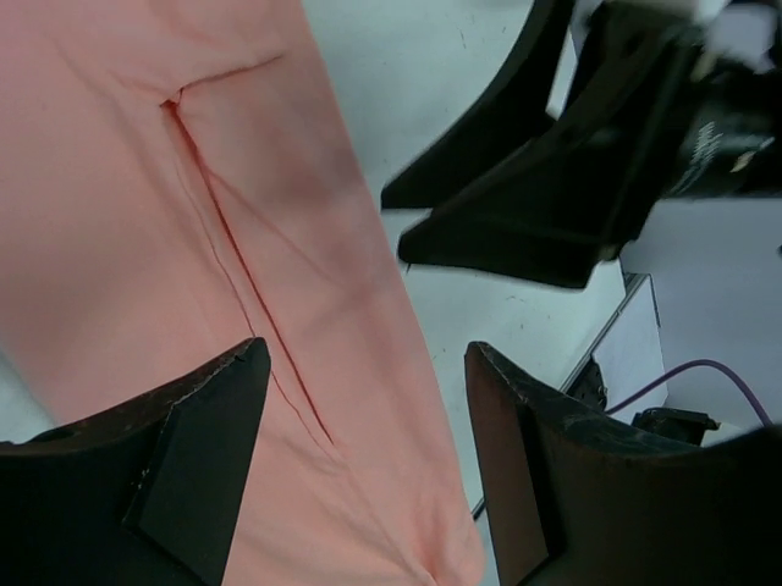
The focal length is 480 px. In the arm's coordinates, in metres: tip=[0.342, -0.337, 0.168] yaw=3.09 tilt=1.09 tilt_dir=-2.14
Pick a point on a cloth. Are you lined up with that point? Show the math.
Cloth: pixel (188, 214)
Where the gripper would land if lowered straight down: (186, 327)
Error right in the picture ≈ -0.001 m
Error up in the picture ≈ 0.060 m
Picture right, in the arm's axes = (cos(yaw), sin(yaw)) = (cos(3.09), sin(3.09)) = (-0.999, 0.052)
Picture up, in the arm's axes = (-sin(yaw), cos(yaw)) = (-0.052, -0.999)
Move = error right * picture right + error up * picture up = -0.001 * (-0.999, 0.052) + 0.060 * (-0.052, -0.999) = (-0.002, -0.060) m
Goal = tip + move = (0.342, -0.337) + (-0.002, -0.060) = (0.340, -0.397) m
Distance to move = sqrt((-0.002)^2 + (-0.060)^2) = 0.060 m
Lined up (within 0.02 m)? 0.060 >= 0.02, so no
